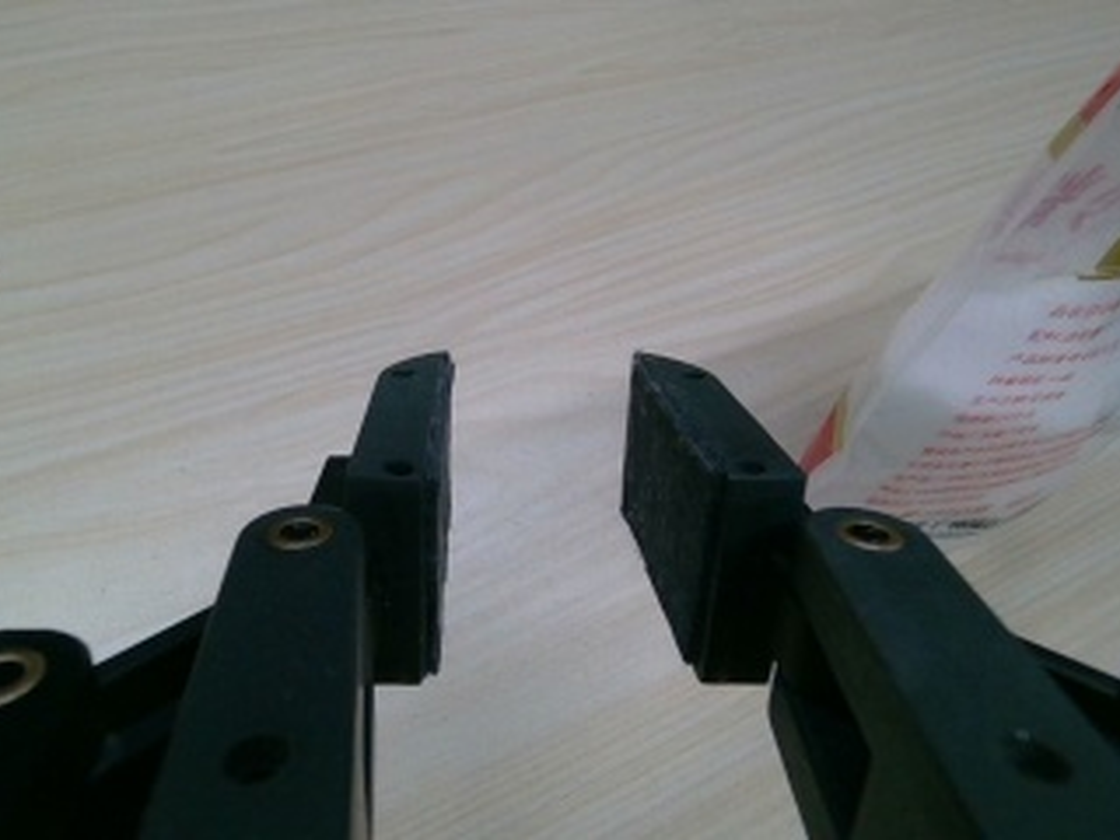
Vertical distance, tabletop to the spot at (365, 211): 0.0 centimetres
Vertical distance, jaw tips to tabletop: 9.9 centimetres
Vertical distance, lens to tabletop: 19.4 centimetres
